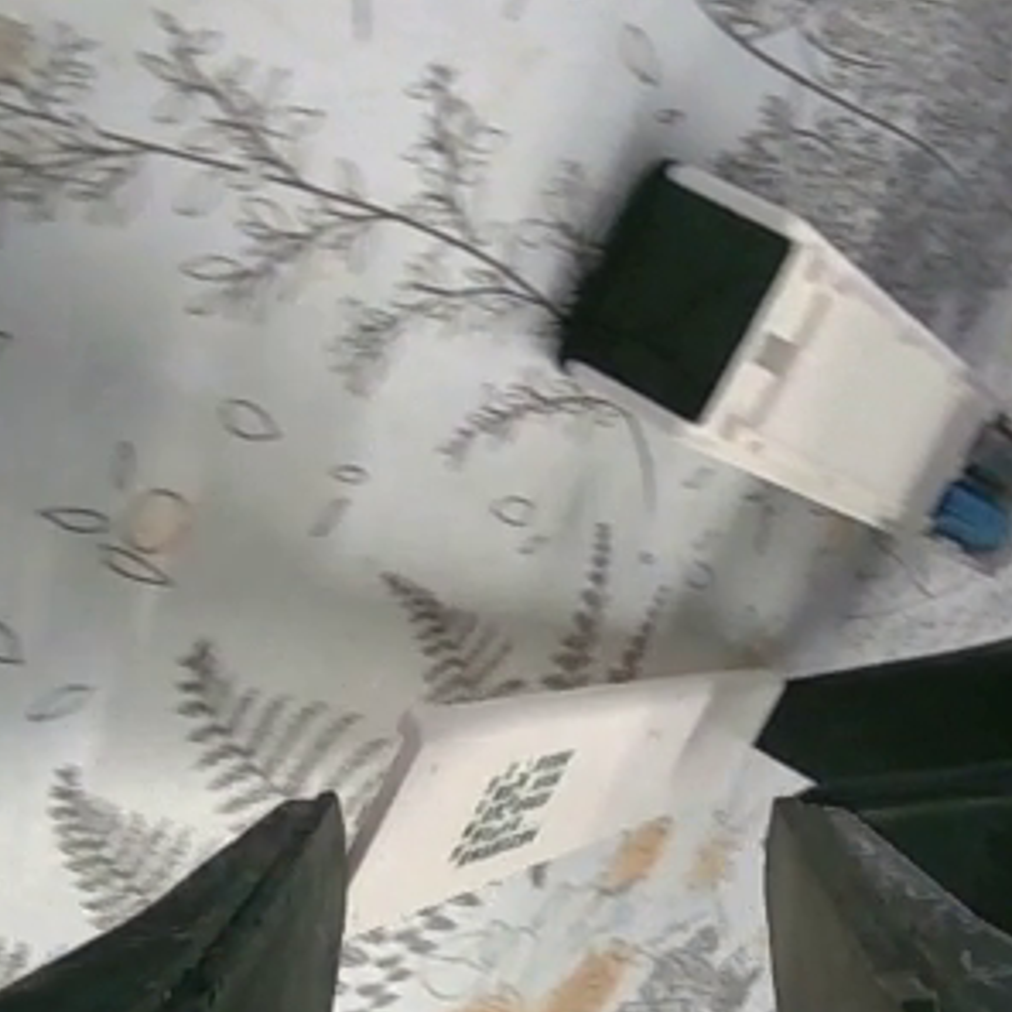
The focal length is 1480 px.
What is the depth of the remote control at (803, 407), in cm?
18.6
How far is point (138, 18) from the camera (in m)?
0.12
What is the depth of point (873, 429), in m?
0.21
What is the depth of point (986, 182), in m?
0.25
